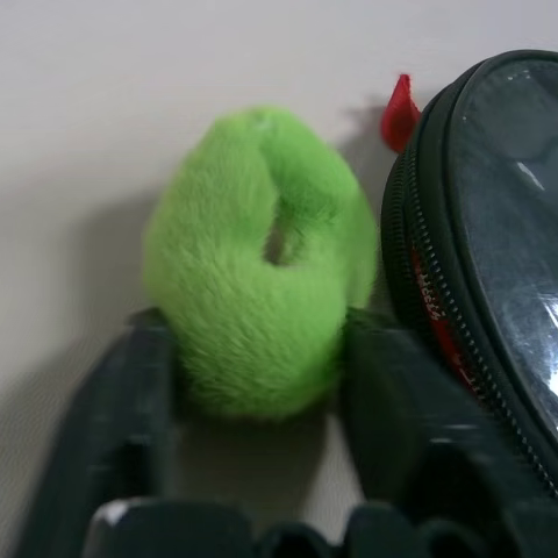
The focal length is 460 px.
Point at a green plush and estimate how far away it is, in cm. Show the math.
Pixel: (256, 262)
Endpoints: (206, 132), (323, 396)
Size in the image = √((323 - 206)² + (396 - 132)²) = 289 px
True size ≈ 5.7 cm
Depth = focal length · true size / size in the image = 460 · 5.7 / 289 = 9.1 cm
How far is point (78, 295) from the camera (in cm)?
10.5
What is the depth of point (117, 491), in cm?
6.1
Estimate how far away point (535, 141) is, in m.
0.12
